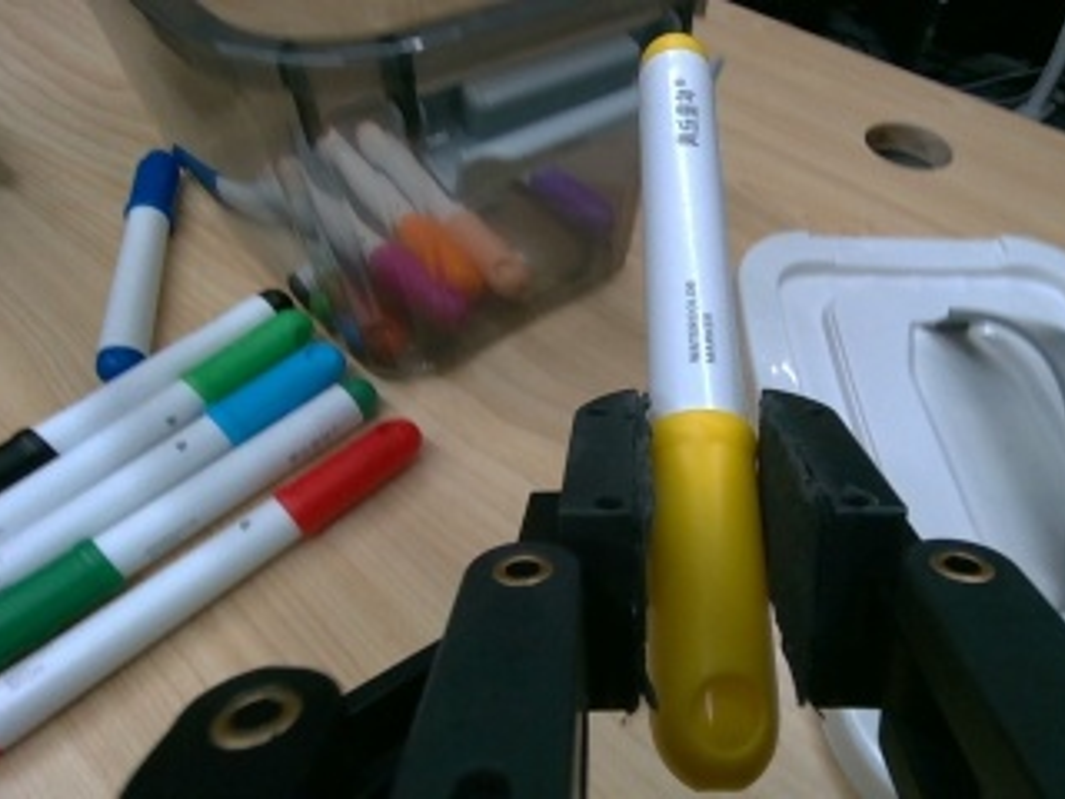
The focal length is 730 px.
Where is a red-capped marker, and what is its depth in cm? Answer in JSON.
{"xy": [41, 684], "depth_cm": 17.8}
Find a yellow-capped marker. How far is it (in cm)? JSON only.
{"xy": [707, 614], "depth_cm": 8.5}
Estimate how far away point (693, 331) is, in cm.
11.9
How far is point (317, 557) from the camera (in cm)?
21.8
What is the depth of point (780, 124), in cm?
40.4
